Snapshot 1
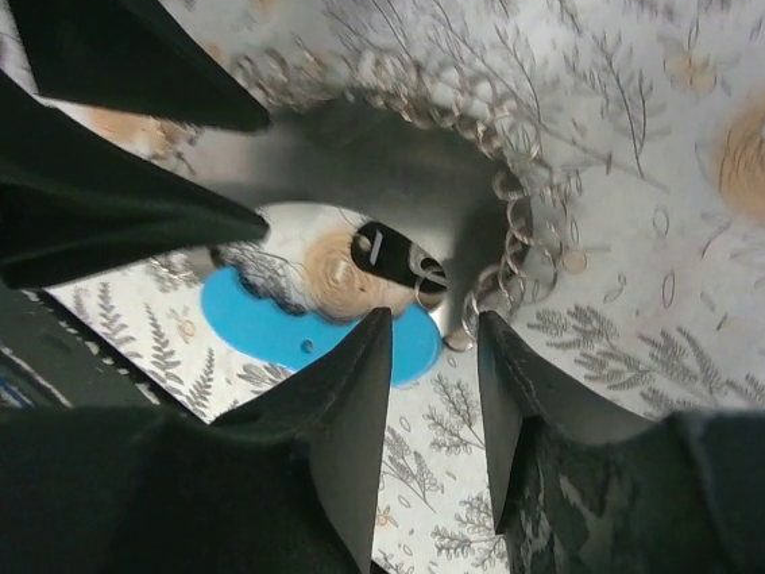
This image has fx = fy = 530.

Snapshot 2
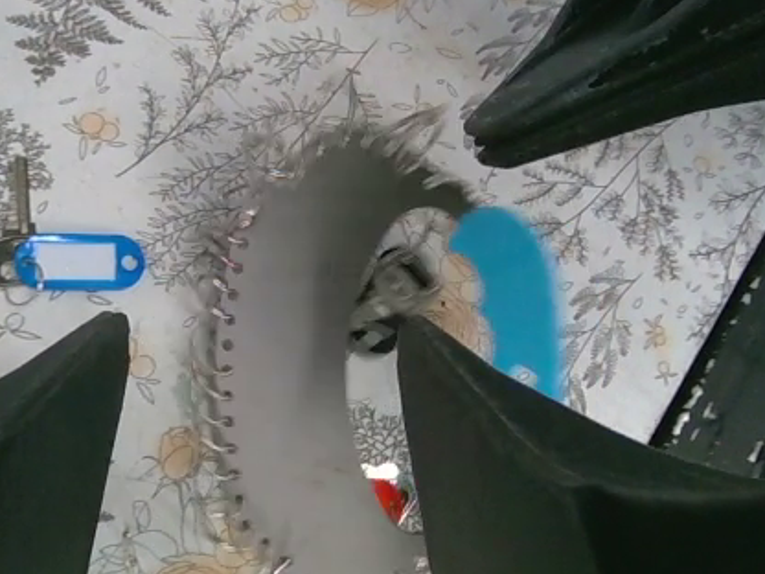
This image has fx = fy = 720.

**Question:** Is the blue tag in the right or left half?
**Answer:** left

